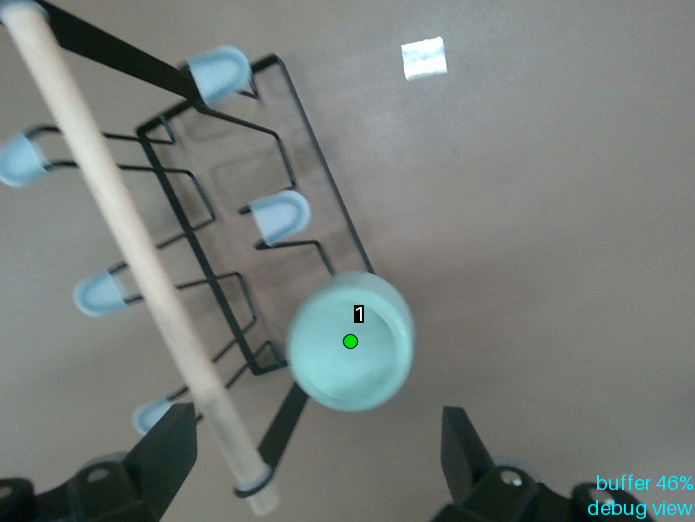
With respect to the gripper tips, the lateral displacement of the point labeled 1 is 1.1 cm to the right.
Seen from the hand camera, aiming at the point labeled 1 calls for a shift up.
